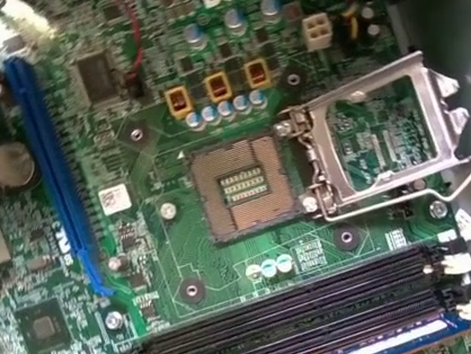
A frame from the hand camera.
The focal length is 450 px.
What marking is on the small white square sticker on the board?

A small dark printed code

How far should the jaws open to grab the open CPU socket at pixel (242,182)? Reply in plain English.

Around 39 mm across.

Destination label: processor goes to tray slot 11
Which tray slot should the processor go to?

Slot 11

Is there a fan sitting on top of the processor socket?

No, there is no fan on the socket.

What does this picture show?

It shows a close-up of a green computer motherboard with an empty processor socket, its metal cover swung open, and several memory slots.

